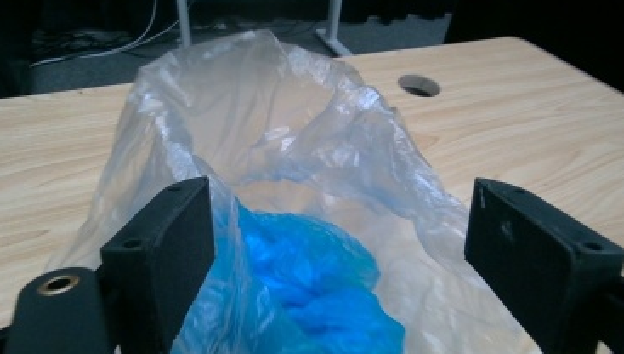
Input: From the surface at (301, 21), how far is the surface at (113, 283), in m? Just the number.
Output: 2.1
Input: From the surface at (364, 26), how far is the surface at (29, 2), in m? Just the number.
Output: 1.6
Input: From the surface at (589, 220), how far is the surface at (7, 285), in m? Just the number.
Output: 0.4
